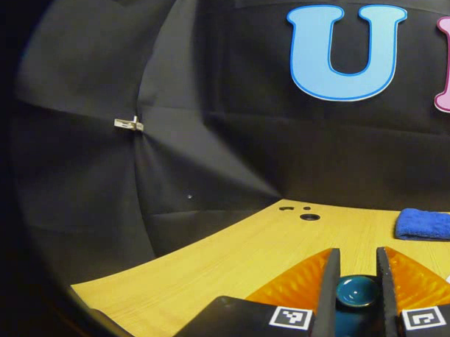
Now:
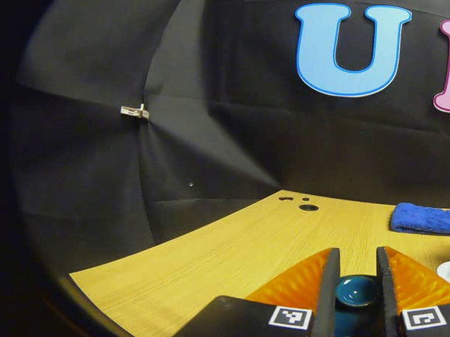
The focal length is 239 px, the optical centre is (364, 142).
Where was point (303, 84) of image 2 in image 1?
[299, 90]
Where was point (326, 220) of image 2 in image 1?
[328, 229]
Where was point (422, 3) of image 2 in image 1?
[417, 1]
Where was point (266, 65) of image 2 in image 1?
[260, 71]
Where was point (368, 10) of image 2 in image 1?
[362, 10]
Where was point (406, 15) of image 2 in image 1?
[402, 13]
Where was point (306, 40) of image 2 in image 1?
[299, 43]
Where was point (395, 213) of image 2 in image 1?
[400, 220]
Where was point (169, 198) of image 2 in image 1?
[168, 211]
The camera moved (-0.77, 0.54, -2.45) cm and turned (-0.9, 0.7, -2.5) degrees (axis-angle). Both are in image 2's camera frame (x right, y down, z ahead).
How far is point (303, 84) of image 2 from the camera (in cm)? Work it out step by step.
Same point in image 1: (299, 90)
Lens distortion: too large to triangulate
Estimated depth ≈ 65.1 cm
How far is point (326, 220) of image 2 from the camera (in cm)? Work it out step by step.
Same point in image 1: (328, 229)
Lens distortion: too large to triangulate
Estimated depth ≈ 56.9 cm
